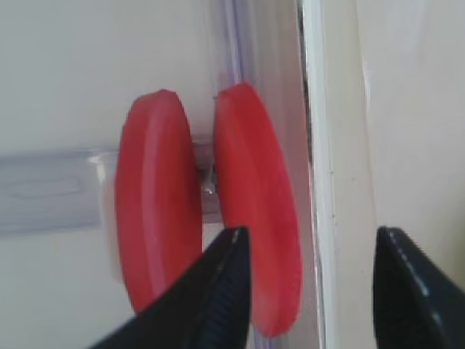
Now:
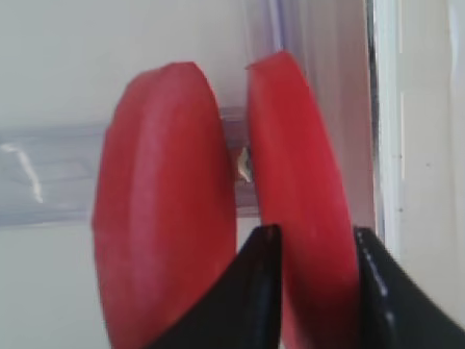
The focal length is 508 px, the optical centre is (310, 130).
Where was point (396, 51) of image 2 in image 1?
[325, 90]
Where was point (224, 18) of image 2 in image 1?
[195, 64]
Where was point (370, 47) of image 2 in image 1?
[304, 82]
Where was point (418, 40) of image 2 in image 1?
[341, 81]
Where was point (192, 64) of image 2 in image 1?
[175, 94]
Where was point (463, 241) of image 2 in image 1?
hidden
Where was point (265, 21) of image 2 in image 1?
[227, 67]
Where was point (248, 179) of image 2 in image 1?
[211, 191]
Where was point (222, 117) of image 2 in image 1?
[193, 141]
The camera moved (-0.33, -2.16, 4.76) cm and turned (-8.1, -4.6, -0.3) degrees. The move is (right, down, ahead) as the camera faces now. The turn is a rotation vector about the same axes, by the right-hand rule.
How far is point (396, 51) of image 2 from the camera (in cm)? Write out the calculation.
Same point in image 1: (325, 90)
Lens distortion: small
Corrected for the turn = (325, 90) rotated by (8.1, 4.6, 0.3) degrees = (367, 16)
Parallax in y = 16 - 51 = -35 px
Pixels from centre = 16 - 130 = -114 px
Depth = (focal length * move down - pixels from centre * move ahead) / parallax = (508 * (-2.16) - (-114) * 4.76) / (-35) = (-1097.28 - (-542.64)) / (-35) = -554.64 / (-35) = 15.8 cm
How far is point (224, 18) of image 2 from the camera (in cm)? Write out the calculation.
Same point in image 1: (195, 64)
Lens distortion: small
Corrected for the turn = (195, 64) rotated by (8.1, 4.6, 0.3) degrees = (235, -10)
Parallax in y = -10 - 18 = -28 px
Pixels from centre = -10 - 130 = -140 px
Depth = (focal length * move down - pixels from centre * move ahead) / parallax = (508 * (-2.16) - (-140) * 4.76) / (-28) = (-1097.28 - (-666.4)) / (-28) = -430.88 / (-28) = 15.4 cm
